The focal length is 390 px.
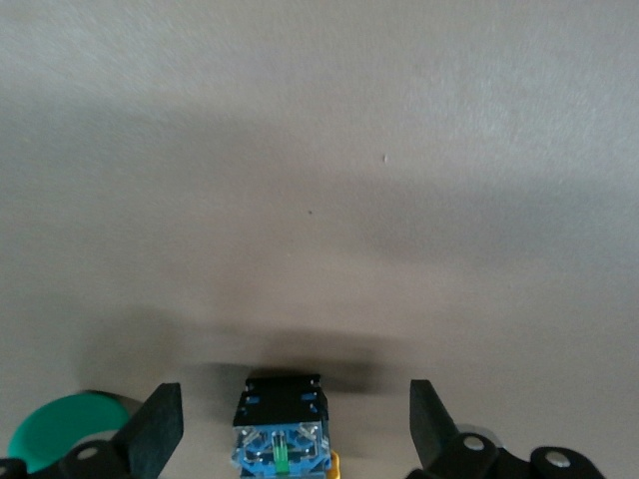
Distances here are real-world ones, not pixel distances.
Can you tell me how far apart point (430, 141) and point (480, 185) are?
26 millimetres

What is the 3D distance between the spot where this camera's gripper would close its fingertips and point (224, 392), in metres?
0.032

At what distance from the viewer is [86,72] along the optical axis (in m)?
0.128

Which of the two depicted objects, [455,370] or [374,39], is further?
[455,370]

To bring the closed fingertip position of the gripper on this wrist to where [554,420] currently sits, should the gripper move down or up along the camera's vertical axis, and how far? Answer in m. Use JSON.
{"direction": "down", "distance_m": 0.019}

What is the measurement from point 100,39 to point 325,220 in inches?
3.78

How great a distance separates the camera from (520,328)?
161 millimetres

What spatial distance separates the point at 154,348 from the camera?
6.25 inches

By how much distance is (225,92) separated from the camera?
5.17 inches

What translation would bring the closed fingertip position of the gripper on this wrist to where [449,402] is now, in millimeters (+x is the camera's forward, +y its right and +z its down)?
(7, 67, 8)

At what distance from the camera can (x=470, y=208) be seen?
14.6cm

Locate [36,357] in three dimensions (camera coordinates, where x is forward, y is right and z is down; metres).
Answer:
(0.158, -0.118, 0.047)

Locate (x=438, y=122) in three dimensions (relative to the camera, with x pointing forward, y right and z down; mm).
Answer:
(136, 41, -43)

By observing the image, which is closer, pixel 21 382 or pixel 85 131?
pixel 85 131

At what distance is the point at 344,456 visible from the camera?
178 mm

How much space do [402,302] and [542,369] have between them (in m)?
0.072

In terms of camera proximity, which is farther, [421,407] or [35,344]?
[35,344]

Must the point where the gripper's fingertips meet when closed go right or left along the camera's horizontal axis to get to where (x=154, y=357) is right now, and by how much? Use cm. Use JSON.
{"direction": "left", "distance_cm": 6.0}

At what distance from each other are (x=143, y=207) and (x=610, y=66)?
6.79 inches

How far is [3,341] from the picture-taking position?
15.6 centimetres

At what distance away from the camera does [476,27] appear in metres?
0.128

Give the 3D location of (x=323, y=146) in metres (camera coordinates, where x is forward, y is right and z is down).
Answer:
(0.137, 0.000, -0.035)

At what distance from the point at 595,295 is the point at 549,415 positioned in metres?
0.060

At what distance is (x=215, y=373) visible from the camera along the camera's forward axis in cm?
16.3

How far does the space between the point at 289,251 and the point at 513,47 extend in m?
0.106
